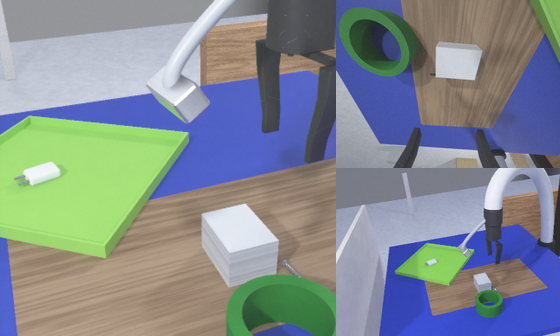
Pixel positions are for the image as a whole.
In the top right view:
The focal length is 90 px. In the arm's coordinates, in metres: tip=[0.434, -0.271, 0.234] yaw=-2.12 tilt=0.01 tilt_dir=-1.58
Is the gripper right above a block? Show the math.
Block: pixel (457, 60)
Spot straight below the gripper: (449, 76)
Offset right in the image ≈ 0.014 m
Offset up in the image ≈ 0.058 m
Image right, in the arm's axes = (cos(yaw), sin(yaw)) = (cos(-2.12), sin(-2.12)) = (-0.522, -0.853)
Image up, in the arm's axes = (-sin(yaw), cos(yaw)) = (0.853, -0.522)
Move = offset right · image right + offset up · image up = 0.014 · (-0.522, -0.853) + 0.058 · (0.853, -0.522) = (0.042, -0.042) m
New position = tip + move = (0.434, -0.271) + (0.042, -0.042) = (0.476, -0.313) m
Length of the move = √(0.042² + (-0.042)²) = 0.059 m
Lined up (within 0.02 m)? 0.059 ≥ 0.02, so no
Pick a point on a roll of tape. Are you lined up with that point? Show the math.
Roll of tape: pixel (364, 44)
Spot straight below the gripper: (449, 76)
Offset right in the image ≈ -0.154 m
Offset up in the image ≈ 0.076 m
Image right, in the arm's axes = (cos(yaw), sin(yaw)) = (cos(-2.12), sin(-2.12)) = (-0.522, -0.853)
Image up, in the arm's axes = (-sin(yaw), cos(yaw)) = (0.853, -0.522)
Move = offset right · image right + offset up · image up = -0.154 · (-0.522, -0.853) + 0.076 · (0.853, -0.522) = (0.145, 0.092) m
New position = tip + move = (0.434, -0.271) + (0.145, 0.092) = (0.579, -0.179) m
Length of the move = √(0.145² + 0.092²) = 0.172 m
Lined up (within 0.02 m)? 0.172 ≥ 0.02, so no
